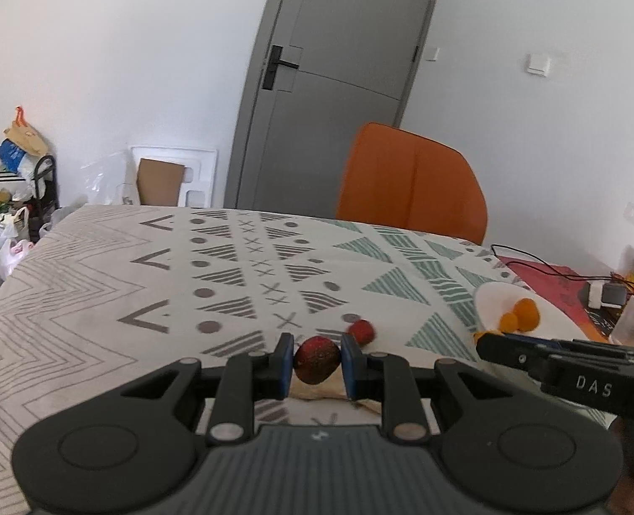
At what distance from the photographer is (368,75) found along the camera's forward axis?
1435 mm

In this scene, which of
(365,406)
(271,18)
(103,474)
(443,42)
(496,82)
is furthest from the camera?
(443,42)

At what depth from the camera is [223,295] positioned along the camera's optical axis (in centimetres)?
25.9

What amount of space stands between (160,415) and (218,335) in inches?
6.39

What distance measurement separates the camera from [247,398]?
0.239ft

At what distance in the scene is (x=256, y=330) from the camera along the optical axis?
0.229 metres

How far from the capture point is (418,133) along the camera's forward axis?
57.99 inches

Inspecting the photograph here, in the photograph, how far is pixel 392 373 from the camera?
0.089 meters

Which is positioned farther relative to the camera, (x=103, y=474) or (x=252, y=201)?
(x=252, y=201)

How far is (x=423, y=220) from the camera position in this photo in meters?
0.804

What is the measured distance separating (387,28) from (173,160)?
1308 millimetres

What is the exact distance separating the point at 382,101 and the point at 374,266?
1478 mm

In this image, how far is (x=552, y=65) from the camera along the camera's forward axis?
0.706m

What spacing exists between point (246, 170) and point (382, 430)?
5.229 feet

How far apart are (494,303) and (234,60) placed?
1471 mm

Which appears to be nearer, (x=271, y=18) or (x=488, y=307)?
(x=488, y=307)

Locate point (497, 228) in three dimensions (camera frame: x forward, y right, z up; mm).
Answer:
(1030, 673, 114)

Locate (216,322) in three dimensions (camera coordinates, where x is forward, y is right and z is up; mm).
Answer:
(227, -77, -50)

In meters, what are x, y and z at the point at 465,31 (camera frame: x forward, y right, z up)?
(1.083, 0.711, 1.099)

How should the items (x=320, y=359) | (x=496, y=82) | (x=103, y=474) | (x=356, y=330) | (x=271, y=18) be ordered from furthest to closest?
(x=271, y=18)
(x=496, y=82)
(x=356, y=330)
(x=320, y=359)
(x=103, y=474)

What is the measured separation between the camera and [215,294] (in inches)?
10.14

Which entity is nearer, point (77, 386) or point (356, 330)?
point (77, 386)

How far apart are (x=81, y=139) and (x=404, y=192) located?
5.008 ft
